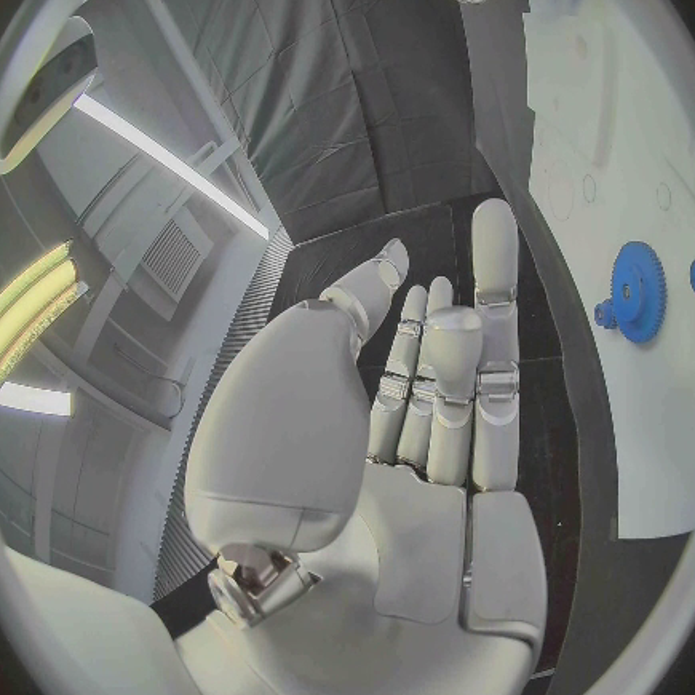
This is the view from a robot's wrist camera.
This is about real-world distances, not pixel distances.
d(the spot at (176, 397), the spot at (444, 237)) - 213cm
the spot at (304, 280) camera range - 135cm
nearer to lens (the spot at (219, 258) / the spot at (176, 397)) - the spot at (176, 397)
camera-to-spot at (230, 258) distance - 207cm
